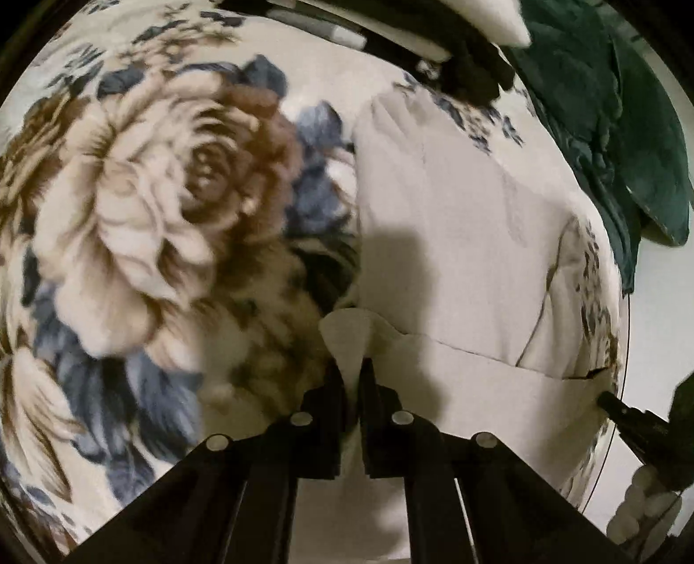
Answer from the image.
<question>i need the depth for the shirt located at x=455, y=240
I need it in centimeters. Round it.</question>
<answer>Roughly 18 centimeters.</answer>
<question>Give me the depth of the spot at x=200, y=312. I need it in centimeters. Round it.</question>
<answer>Roughly 12 centimeters.</answer>
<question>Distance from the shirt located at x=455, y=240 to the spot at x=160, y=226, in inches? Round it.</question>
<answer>Roughly 7 inches.</answer>
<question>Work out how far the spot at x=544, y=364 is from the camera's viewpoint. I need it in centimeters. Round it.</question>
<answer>Roughly 19 centimeters.</answer>
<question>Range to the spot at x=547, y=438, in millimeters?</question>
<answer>Roughly 176 millimeters.</answer>
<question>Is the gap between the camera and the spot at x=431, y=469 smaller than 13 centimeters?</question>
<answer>Yes.</answer>
